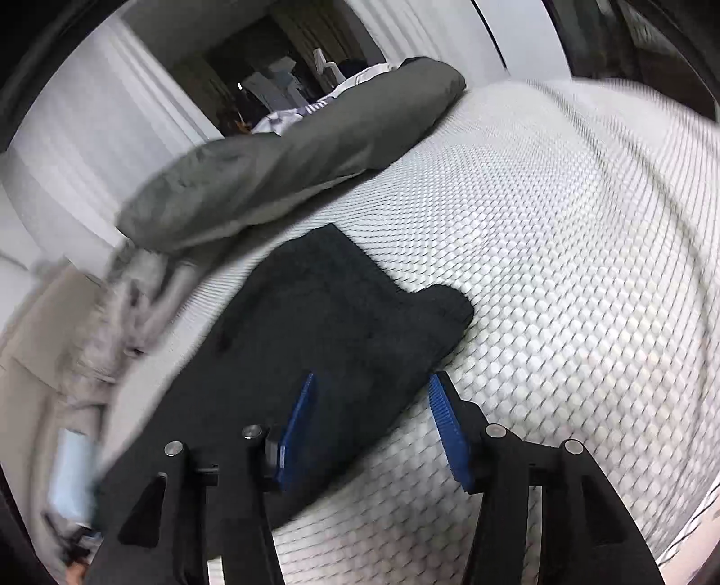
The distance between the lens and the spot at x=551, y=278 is 161 mm.
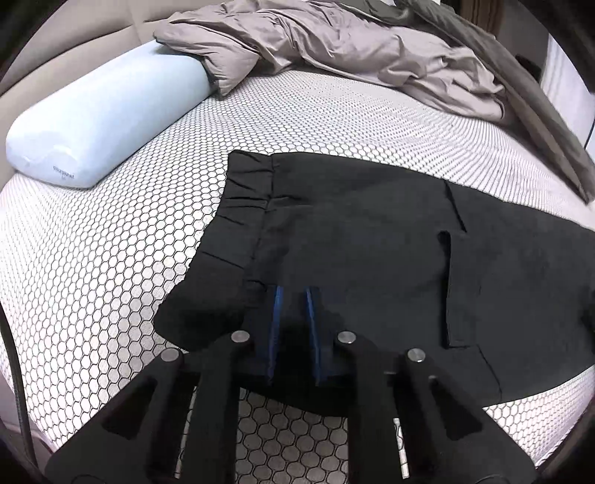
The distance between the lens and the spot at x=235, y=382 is 60 mm.
